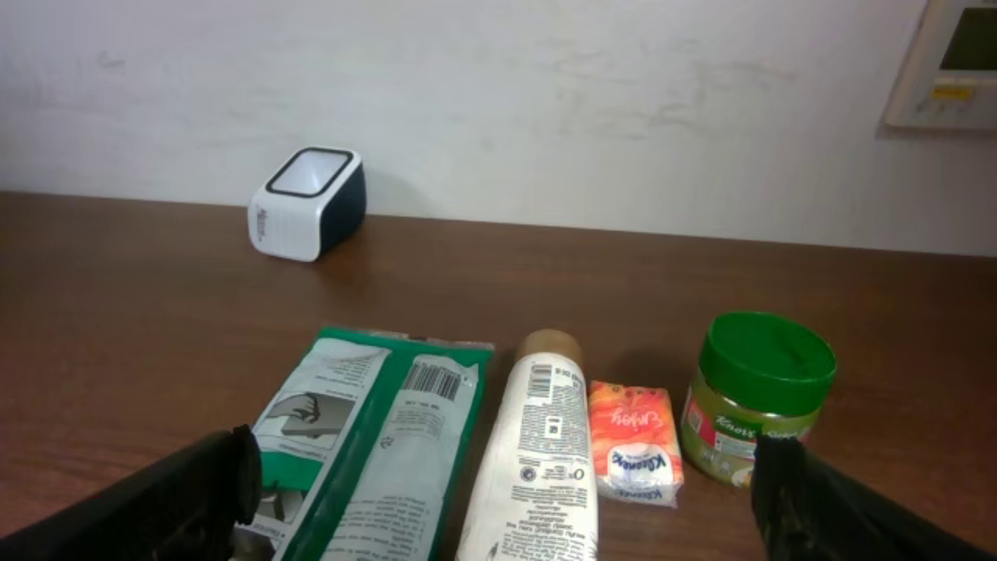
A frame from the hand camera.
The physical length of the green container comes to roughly 0.10 metres.
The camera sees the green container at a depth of 0.26 metres.
